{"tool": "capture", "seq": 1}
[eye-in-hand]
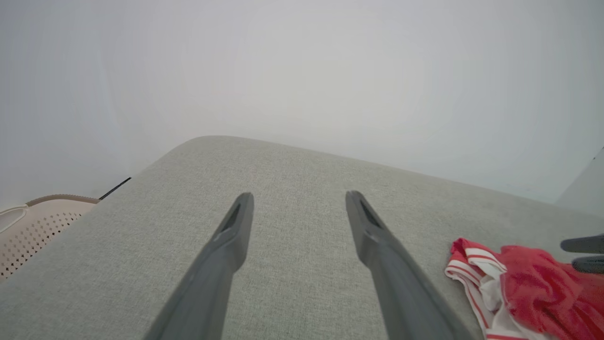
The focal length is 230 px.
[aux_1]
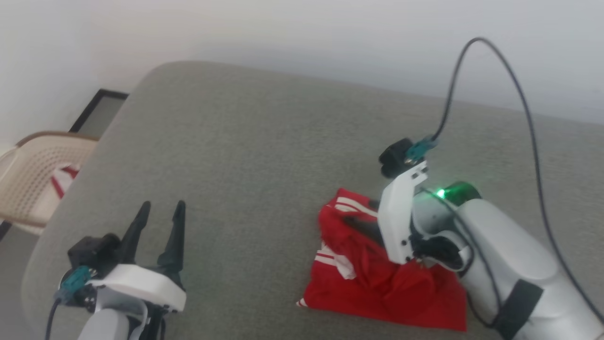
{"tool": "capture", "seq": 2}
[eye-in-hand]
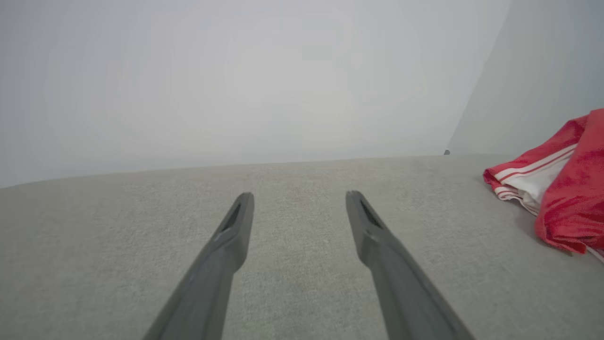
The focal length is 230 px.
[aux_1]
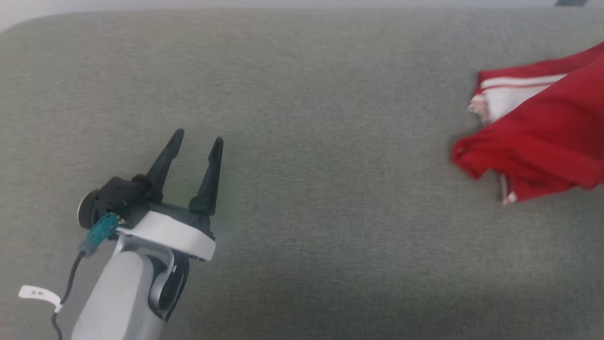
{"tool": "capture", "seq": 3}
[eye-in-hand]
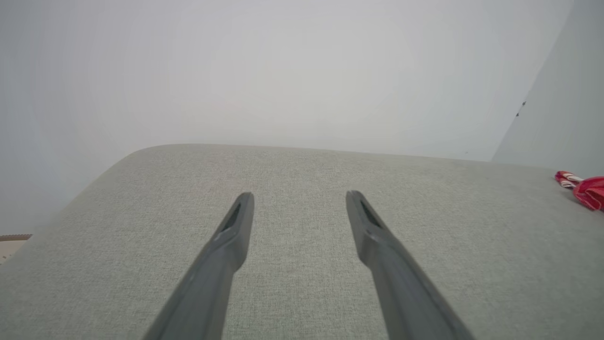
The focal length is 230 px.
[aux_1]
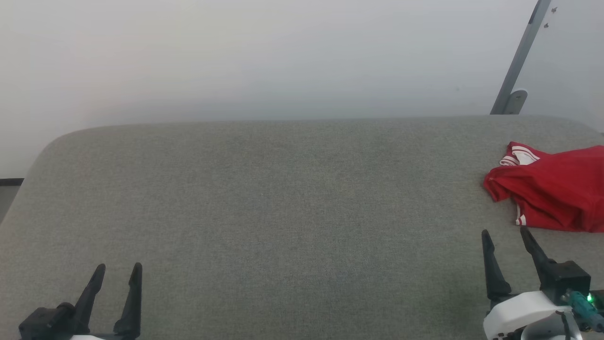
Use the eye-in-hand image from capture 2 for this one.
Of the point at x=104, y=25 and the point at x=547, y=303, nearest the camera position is the point at x=547, y=303.
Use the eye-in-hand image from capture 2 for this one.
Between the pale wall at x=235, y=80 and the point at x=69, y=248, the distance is 34.7 cm.
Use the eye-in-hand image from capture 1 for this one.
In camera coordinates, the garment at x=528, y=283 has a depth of 17.1 cm.
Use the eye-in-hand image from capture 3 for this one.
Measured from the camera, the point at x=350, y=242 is 27.0 cm away.
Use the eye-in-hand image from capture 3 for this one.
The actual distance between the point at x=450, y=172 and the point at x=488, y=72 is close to 39.4 cm.
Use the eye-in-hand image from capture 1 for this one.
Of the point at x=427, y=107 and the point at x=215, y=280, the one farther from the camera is the point at x=427, y=107.
